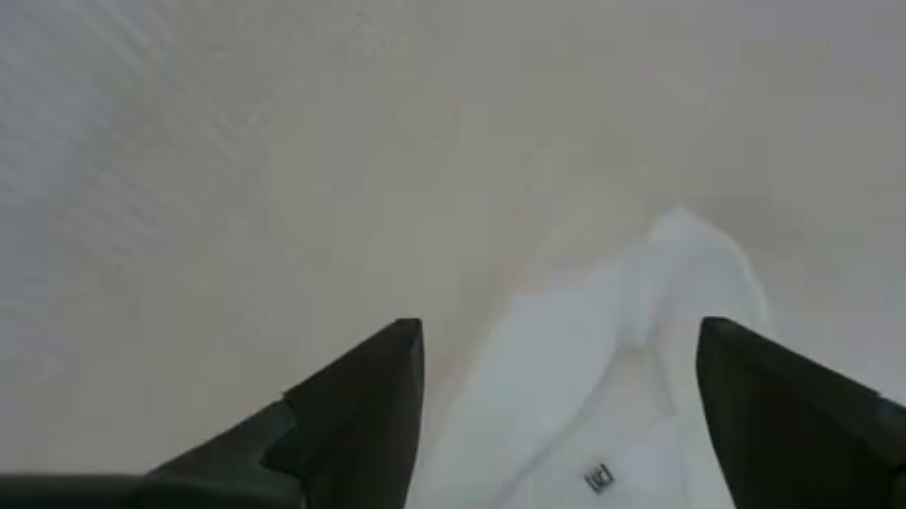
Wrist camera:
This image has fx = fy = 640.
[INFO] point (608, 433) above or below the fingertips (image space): below
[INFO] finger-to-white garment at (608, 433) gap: 0.124 metres
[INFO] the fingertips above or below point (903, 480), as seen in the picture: above
